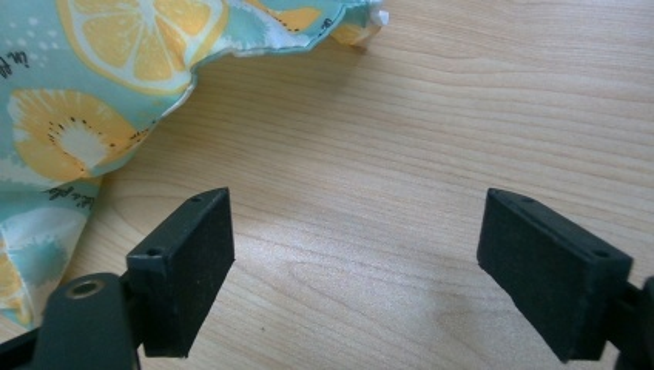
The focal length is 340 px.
Can you estimate how far the point at (301, 171) is from the point at (571, 215)?
1: 0.109 metres
2: 0.050 metres
3: 0.239 metres
4: 0.523 metres

1

Tell me how far into the scene the point at (571, 215) sits, measured from the camera.
1: 0.185 metres
2: 0.129 metres

2

How far does the point at (602, 170) lie from the point of view of this shot?
1: 0.291 metres
2: 0.627 metres
3: 0.063 metres
4: 0.136 metres

4

